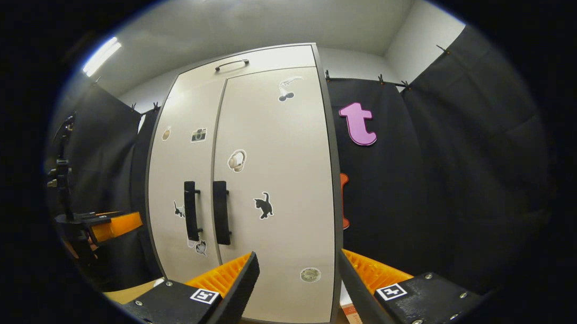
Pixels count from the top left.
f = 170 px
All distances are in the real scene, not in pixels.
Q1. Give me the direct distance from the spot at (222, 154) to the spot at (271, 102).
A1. 0.180 metres

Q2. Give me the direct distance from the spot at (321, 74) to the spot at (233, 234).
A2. 0.498 metres

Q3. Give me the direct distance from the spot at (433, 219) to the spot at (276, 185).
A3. 0.796 metres

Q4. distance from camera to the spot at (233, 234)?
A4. 0.319 metres

